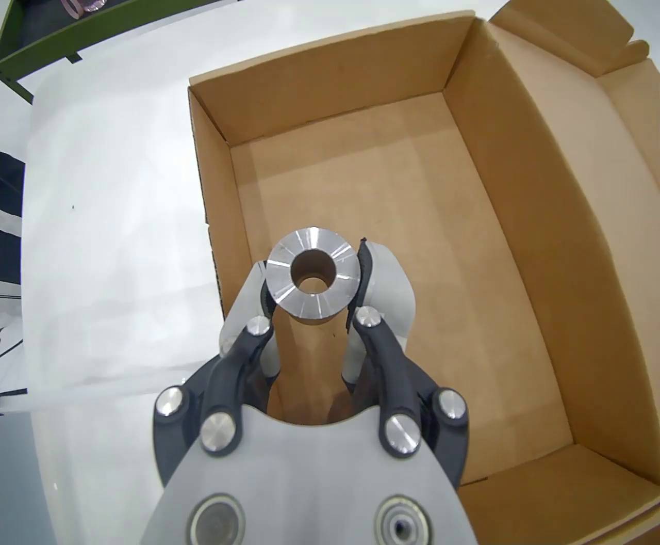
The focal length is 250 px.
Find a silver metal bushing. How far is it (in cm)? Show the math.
Pixel: (333, 252)
Endpoints: (275, 245), (349, 301)
Size in pixels = sqrt((349 - 275)^2 + (301 - 245)^2) = 93 px
Physical size: about 4.1 cm
Depth = focal length * physical size / size in pixels = 250 * 4.1 / 93 = 11.0 cm
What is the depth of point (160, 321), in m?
0.201
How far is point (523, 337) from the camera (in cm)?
17.2
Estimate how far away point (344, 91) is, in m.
0.192
